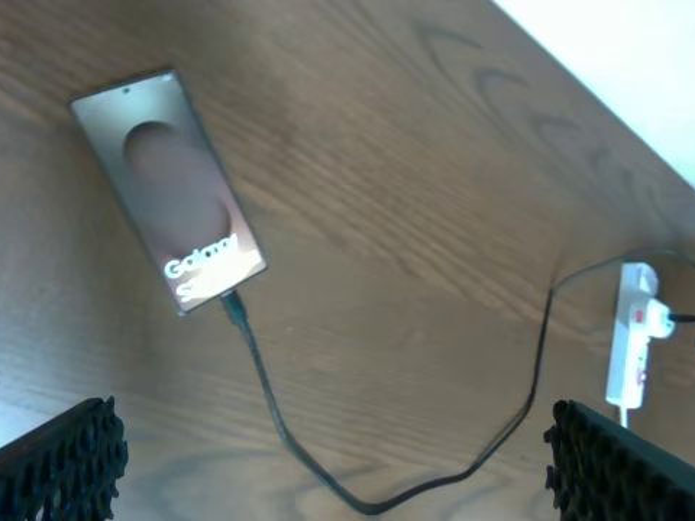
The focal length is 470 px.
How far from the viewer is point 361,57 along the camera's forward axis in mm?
445

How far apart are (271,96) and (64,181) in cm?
17.2

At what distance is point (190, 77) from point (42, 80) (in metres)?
0.098

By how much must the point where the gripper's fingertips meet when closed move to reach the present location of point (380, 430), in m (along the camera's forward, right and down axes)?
(0.348, 0.032, 0.127)

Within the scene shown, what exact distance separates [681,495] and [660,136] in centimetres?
85.0

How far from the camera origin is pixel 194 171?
347 mm

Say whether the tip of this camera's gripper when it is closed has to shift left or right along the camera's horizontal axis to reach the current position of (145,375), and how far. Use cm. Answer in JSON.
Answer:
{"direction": "left", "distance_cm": 14.2}

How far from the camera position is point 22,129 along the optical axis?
0.295m

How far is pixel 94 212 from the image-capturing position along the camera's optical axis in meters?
0.317

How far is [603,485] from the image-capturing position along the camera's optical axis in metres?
0.084

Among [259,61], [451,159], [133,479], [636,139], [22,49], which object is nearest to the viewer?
[22,49]

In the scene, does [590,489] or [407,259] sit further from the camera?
[407,259]

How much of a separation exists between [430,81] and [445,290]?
0.220 meters

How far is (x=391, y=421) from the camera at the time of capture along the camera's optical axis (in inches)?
17.74

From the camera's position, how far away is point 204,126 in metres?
0.361

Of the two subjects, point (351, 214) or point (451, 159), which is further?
point (451, 159)

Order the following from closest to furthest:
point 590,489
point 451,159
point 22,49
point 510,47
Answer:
1. point 590,489
2. point 22,49
3. point 451,159
4. point 510,47

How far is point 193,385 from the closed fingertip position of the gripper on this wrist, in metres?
0.285

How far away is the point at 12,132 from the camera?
0.292 meters

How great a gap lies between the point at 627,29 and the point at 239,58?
0.471 metres

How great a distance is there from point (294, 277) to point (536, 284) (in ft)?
1.102

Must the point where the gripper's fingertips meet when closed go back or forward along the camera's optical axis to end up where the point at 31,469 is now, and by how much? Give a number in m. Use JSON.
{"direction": "back", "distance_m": 0.025}

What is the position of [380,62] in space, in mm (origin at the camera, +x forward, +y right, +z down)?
(457, 32, -192)

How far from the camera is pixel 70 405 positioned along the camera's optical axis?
304 mm

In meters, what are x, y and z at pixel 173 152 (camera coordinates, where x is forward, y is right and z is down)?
(0.339, -0.126, -0.078)

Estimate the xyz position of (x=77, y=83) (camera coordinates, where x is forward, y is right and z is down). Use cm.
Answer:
(31.4, -18.2, -11.9)
